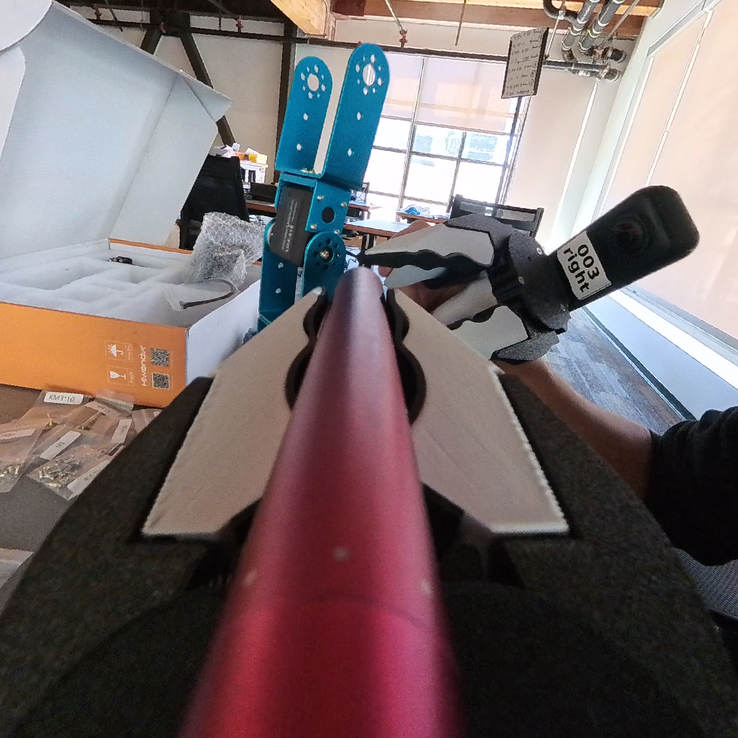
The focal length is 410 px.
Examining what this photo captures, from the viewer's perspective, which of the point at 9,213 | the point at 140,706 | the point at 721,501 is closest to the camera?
the point at 140,706

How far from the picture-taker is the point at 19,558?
0.811ft

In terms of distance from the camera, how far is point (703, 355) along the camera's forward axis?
2.402 m

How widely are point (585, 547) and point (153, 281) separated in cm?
59.1

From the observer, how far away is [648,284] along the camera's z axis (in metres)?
3.413

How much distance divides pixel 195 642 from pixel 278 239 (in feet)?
0.696

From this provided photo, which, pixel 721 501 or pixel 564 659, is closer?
pixel 564 659

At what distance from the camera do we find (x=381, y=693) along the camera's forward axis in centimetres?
4.7

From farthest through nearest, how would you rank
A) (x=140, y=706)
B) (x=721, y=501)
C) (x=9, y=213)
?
(x=9, y=213) > (x=721, y=501) > (x=140, y=706)

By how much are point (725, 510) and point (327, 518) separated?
0.421 metres

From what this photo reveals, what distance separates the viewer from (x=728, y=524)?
0.344 metres

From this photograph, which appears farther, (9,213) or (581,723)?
(9,213)

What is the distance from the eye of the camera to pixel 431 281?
0.273 metres

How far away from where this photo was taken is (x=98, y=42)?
38.1 cm

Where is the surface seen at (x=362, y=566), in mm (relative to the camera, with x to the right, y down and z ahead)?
(-1, 22, 48)

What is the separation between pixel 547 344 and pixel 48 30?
502mm

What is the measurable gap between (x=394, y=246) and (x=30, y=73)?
1.369 ft

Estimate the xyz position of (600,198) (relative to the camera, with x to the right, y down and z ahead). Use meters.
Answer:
(2.805, -2.110, 4.807)

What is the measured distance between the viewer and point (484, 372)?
0.315ft

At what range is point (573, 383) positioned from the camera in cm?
264.3

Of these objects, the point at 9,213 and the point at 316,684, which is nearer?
the point at 316,684

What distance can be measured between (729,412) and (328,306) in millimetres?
406

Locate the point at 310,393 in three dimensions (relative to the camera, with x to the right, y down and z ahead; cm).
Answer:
(-1.1, 0.4, 7.7)
